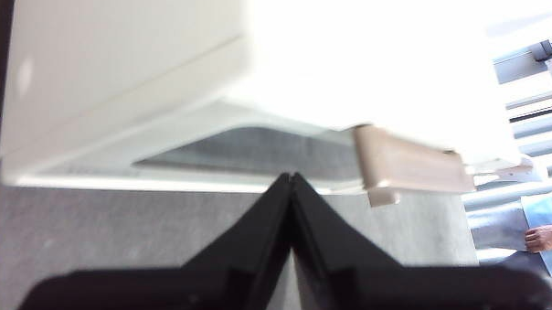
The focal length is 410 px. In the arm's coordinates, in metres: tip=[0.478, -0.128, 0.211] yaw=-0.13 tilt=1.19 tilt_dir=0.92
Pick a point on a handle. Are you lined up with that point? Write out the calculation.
Handle: pixel (407, 165)
Where the gripper would land if it went straight down: (19, 280)
Gap right in the picture ~ 0.079 m
Gap up in the picture ~ 0.039 m
Picture right, in the arm's axes = (cos(yaw), sin(yaw)) = (cos(-0.13), sin(-0.13)) = (0.992, -0.130)
Picture up, in the arm's axes = (-sin(yaw), cos(yaw)) = (0.130, 0.992)
Move = gap right * picture right + gap up * picture up = 0.079 * (0.992, -0.130) + 0.039 * (0.130, 0.992) = (0.083, 0.028) m
Target = tip + move = (0.478, -0.128) + (0.083, 0.028) = (0.561, -0.100) m
Length of the move = sqrt(0.083**2 + 0.028**2) = 0.088 m
Lined up (within 0.02 m)? 0.088 >= 0.02, so no
